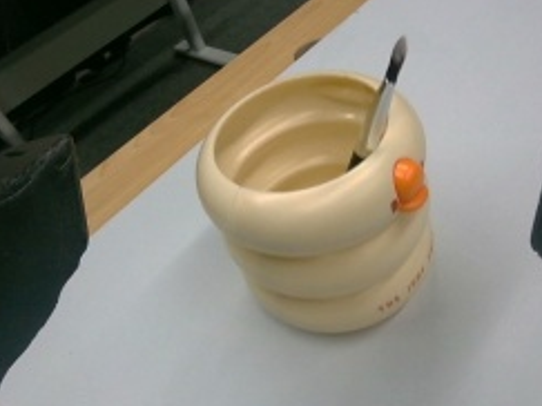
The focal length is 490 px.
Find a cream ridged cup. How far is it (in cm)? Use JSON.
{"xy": [324, 226], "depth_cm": 18.6}
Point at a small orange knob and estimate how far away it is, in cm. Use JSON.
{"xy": [407, 170], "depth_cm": 18.6}
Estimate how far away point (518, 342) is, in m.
0.22
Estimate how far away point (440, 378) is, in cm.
21.7
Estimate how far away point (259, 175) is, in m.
0.27
